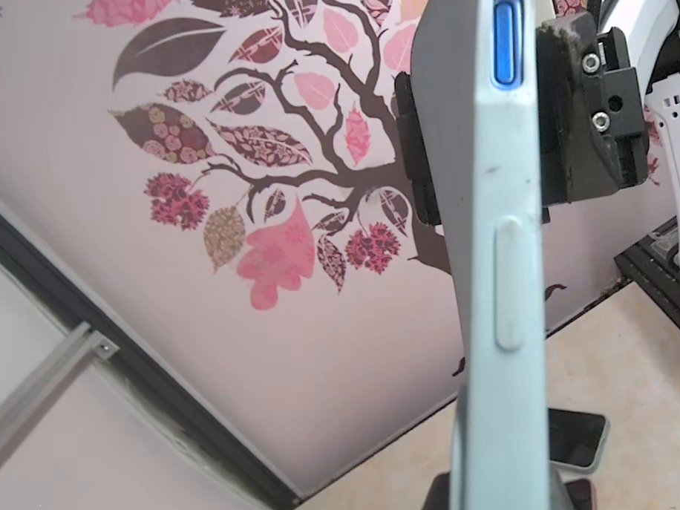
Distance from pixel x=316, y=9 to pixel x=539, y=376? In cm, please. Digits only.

72.2

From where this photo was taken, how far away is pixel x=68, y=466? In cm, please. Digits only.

79.3

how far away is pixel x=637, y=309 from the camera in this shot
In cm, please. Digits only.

67.7

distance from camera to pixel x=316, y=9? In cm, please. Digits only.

70.0

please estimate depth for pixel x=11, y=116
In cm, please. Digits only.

80.3

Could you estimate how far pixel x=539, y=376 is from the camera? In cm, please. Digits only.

6.0

